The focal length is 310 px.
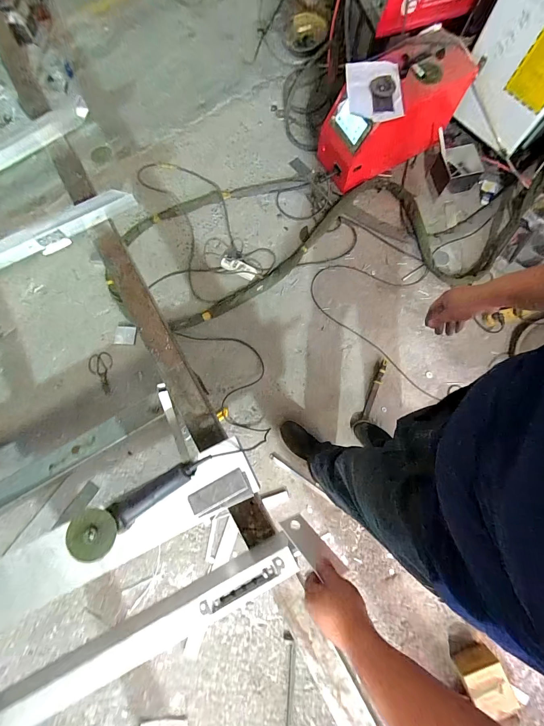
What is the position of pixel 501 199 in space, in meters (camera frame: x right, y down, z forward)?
(1.189, -0.846, 1.625)

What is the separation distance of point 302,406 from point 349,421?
20.8cm

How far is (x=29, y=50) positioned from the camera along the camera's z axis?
161.0 cm

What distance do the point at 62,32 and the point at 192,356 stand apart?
2.141 meters

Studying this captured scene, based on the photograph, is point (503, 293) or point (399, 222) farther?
point (399, 222)

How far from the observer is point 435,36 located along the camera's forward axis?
1.493m

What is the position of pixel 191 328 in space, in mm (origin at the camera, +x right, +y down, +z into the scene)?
(-362, -155, 1409)

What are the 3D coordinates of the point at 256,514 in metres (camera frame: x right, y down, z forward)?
(-0.043, 0.409, 0.846)

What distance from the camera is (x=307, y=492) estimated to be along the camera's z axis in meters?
1.268

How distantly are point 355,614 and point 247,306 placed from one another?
121.6 centimetres

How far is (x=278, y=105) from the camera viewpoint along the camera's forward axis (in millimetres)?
1884

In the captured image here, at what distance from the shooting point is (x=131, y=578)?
121.2 centimetres

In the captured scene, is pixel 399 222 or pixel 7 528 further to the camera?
pixel 399 222

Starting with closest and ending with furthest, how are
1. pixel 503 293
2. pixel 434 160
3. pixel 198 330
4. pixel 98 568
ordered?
1. pixel 503 293
2. pixel 98 568
3. pixel 198 330
4. pixel 434 160

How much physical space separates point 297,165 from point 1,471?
2011 millimetres

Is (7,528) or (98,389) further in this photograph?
(98,389)

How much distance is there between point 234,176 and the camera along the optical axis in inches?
65.33

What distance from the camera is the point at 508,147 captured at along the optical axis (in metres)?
1.604

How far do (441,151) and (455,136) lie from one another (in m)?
0.103

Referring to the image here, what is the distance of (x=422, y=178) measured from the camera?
5.617 ft

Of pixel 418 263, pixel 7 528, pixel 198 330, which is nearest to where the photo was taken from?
pixel 7 528

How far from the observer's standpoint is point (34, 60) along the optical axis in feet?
5.471

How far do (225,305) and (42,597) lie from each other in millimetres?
1124
